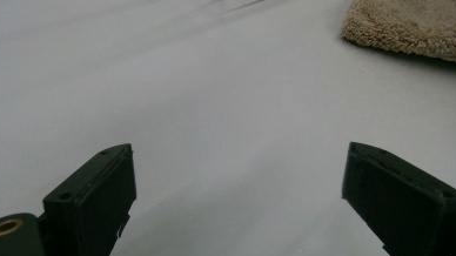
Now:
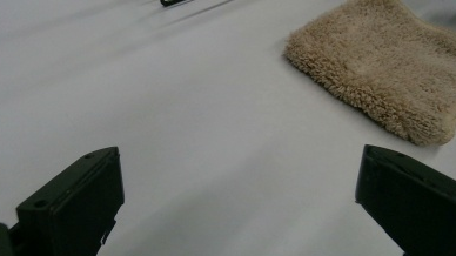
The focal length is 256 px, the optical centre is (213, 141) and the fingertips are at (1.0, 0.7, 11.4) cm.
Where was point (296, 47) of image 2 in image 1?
[358, 26]
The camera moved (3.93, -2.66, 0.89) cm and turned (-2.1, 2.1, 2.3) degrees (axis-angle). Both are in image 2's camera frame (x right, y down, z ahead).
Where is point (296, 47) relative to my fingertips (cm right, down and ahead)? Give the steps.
Match in image 1: (358, 26)
Lens distortion: small
With the camera's turn undone = (358, 26) rotated by (2.1, -2.1, -2.3) degrees = (343, 11)
Shift in x = 343 − 296 = 47 px
Pixels from centre = 343 − 213 = 130 px
Depth = (focal length × move right − pixels from centre × move ahead) ÷ shift = (256 × 3.93 − 130 × 0.89) ÷ 47 = (1006.08 − 115.7) ÷ 47 = 890.38 ÷ 47 = 18.9 cm
Right of the camera = (x − centre x) × depth ÷ focal length = (296 − 213) × 18.9 ÷ 256 = 6.1 cm
Down from the camera = (y − centre y) × depth ÷ focal length = (47 − 141) × 18.9 ÷ 256 = -6.9 cm
From the fingertips = (right, down, depth) − fingertips = (6.1, -6.9, 18.9) − (1.0, 0.7, 11.4) = (5.1, -7.6, 7.5) cm
Would closing now pinch that exact spot? no
